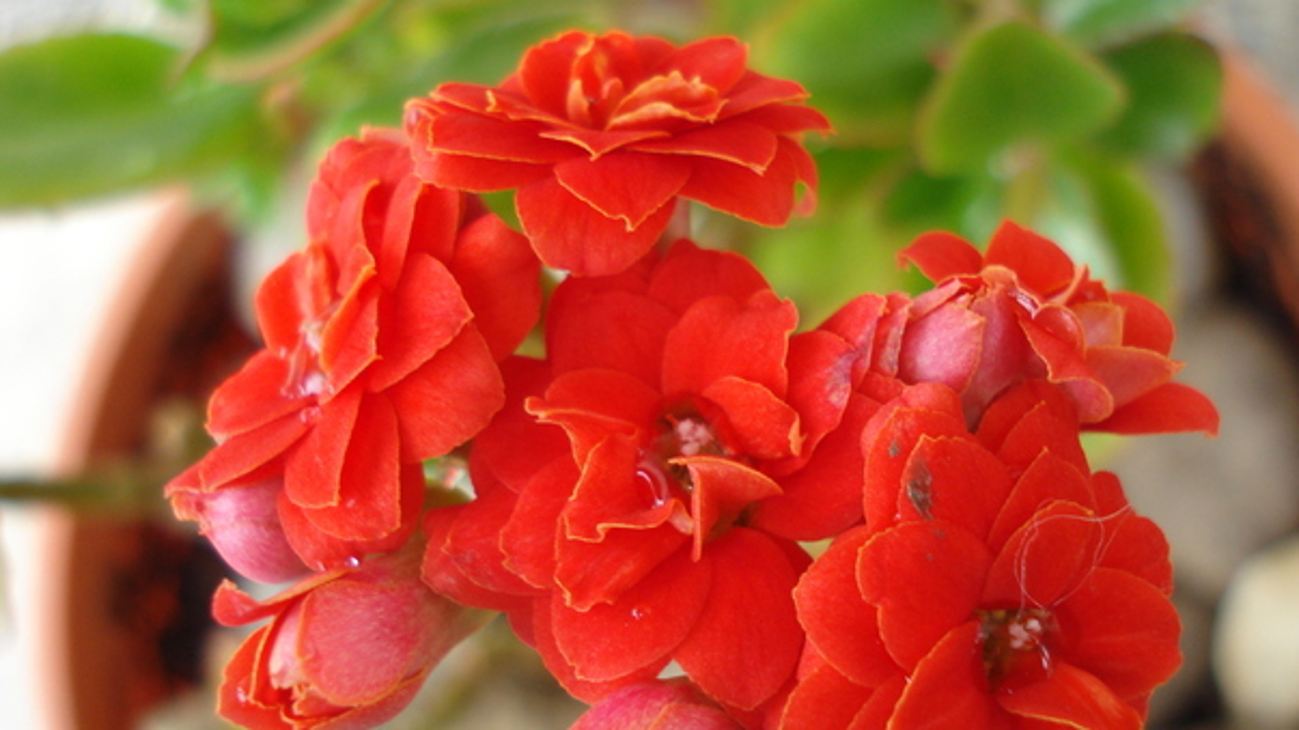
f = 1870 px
Input: Estimate the distance from the camera to the terracotta pot. Give it in cm. Roughly is fine.
Output: 19 cm.
Input: Between the red kalanchoe flower near (983, 627) and the terracotta pot near (1256, 222), what's the distance, in cm? Roughly is fine.
Output: 10 cm.
Input: Tell me the distance from the viewpoint to the red kalanchoe flower near (983, 627). Give it in cm. Roughly is fine.
Output: 10 cm.
Input: Find the distance between the pink flower bud near (337, 649) and the flower cluster near (696, 472). Give it in cm. Roughly is fine.
Output: 2 cm.
Input: Say the depth of the surface at (602, 369). Give it in cm. Roughly is fine.
Output: 10 cm.
Input: how much farther is the surface at (138, 698) compared to the surface at (597, 296)
Give it in cm. Roughly is fine.
Output: 9 cm.
